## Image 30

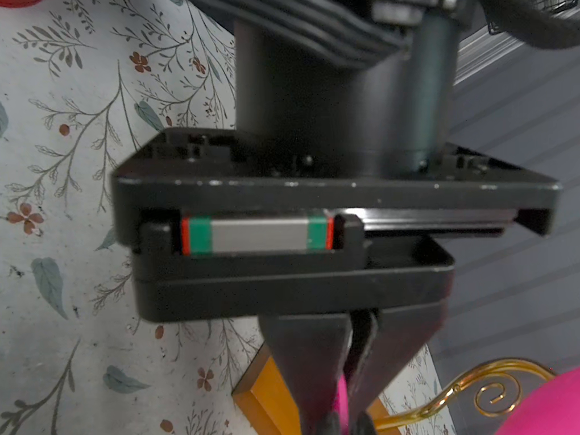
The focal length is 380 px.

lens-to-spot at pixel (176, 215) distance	7.7 centimetres
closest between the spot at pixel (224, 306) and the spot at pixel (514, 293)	the spot at pixel (224, 306)
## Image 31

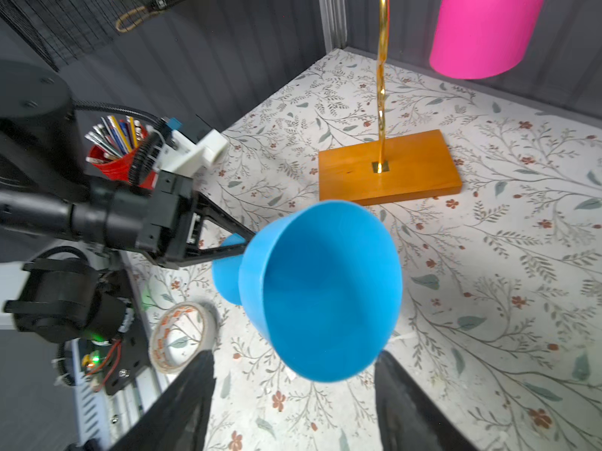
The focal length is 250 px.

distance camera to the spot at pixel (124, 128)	44.9 centimetres
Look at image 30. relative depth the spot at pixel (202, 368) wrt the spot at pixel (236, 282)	18.2 centimetres
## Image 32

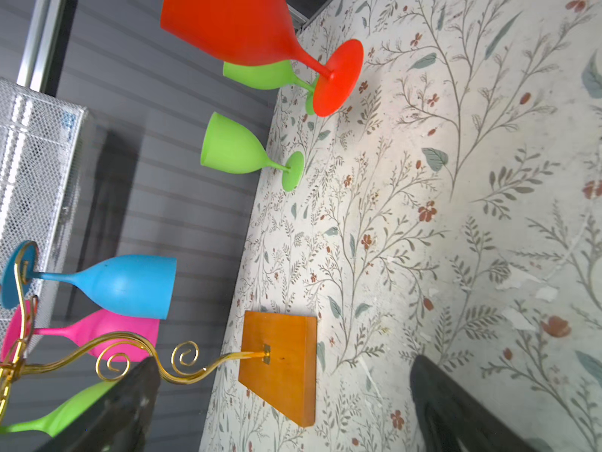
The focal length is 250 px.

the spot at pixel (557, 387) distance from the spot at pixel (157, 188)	63.8 centimetres
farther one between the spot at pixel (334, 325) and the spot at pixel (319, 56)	the spot at pixel (319, 56)
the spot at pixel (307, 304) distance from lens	37.4 centimetres
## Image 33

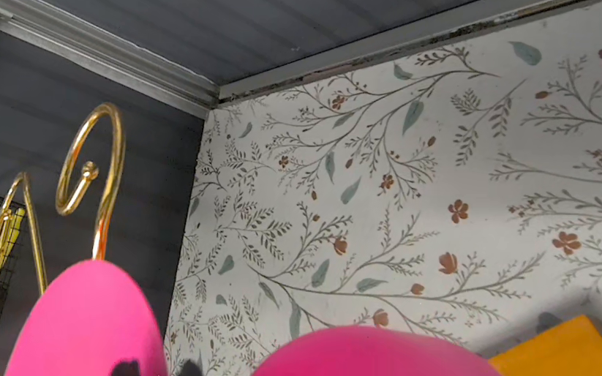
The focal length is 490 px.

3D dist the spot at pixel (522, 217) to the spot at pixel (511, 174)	3.1 centimetres
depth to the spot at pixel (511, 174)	43.0 centimetres
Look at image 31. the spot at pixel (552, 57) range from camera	41.8 centimetres
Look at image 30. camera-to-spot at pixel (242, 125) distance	9.3 centimetres
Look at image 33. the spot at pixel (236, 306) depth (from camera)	60.7 centimetres
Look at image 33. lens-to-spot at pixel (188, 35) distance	62.6 centimetres
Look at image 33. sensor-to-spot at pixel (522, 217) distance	42.0 centimetres
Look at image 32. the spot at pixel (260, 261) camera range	52.7 centimetres
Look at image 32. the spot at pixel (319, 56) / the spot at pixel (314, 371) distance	50.3 centimetres
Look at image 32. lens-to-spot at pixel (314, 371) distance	32.8 centimetres
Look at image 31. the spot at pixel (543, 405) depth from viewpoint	25.4 centimetres
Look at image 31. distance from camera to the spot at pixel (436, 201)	39.3 centimetres
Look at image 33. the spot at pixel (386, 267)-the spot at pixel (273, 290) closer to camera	the spot at pixel (386, 267)
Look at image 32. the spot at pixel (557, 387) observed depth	16.1 centimetres
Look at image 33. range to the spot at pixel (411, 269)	46.8 centimetres
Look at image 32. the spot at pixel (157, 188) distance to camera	55.1 centimetres
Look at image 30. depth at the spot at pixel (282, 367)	9.2 centimetres
